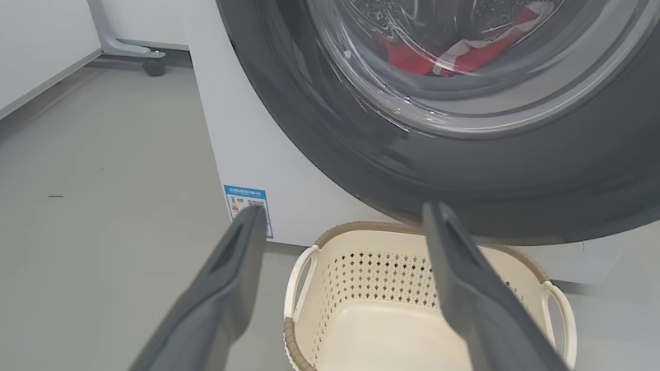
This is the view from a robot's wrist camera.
<question>Tell me the distance between the camera and pixel column 659, row 88.</question>
<answer>~0.306 metres.</answer>
<question>Tell me the distance between the camera and the white washing machine at pixel column 239, row 127.</question>
<answer>~0.477 metres.</answer>
<question>Tell me the distance between the camera and pixel column 216, row 138.</question>
<answer>~0.496 metres.</answer>
<question>Tell me the distance between the camera and pixel column 183, row 83.</question>
<answer>~1.052 metres.</answer>
<question>Tell me the distance between the camera and pixel column 213, row 127.</question>
<answer>~0.484 metres.</answer>
<question>Tell me the distance between the camera and pixel column 90, row 237.</question>
<answer>~0.661 metres.</answer>
